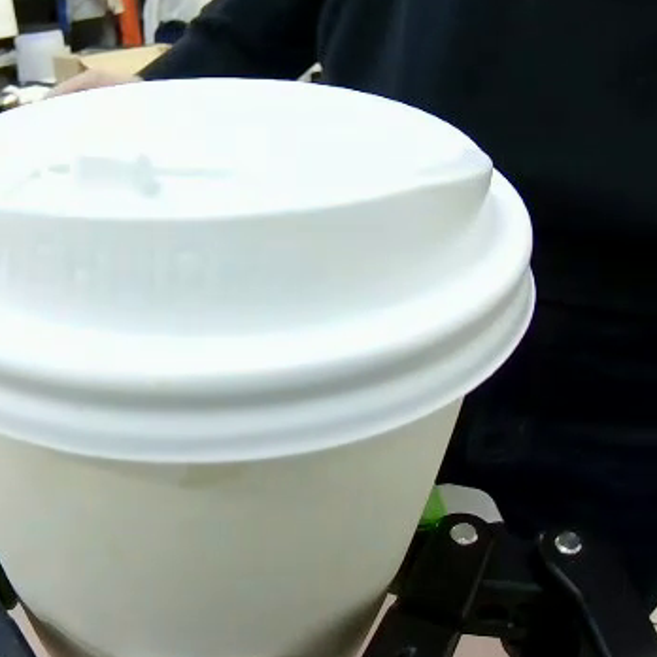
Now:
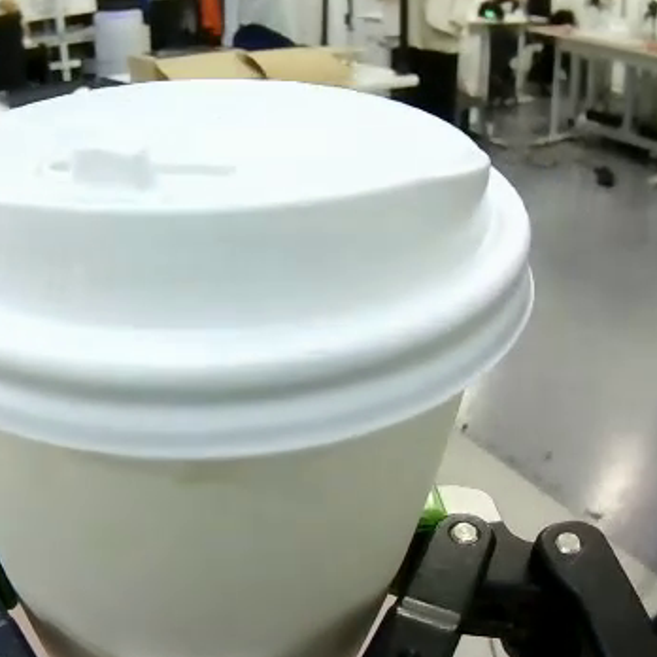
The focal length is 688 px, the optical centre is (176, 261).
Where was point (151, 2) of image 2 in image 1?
[71, 24]
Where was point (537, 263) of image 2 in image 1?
hidden
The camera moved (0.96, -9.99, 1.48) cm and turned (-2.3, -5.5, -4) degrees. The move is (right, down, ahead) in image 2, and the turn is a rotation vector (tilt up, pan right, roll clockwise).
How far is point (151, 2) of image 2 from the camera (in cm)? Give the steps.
Match in image 1: (71, 24)
Lens distortion: too large to triangulate
Estimated depth ~ 536.7 cm
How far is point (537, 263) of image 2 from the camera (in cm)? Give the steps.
Match in image 1: hidden, so can't triangulate
Estimated depth ~ 268.6 cm
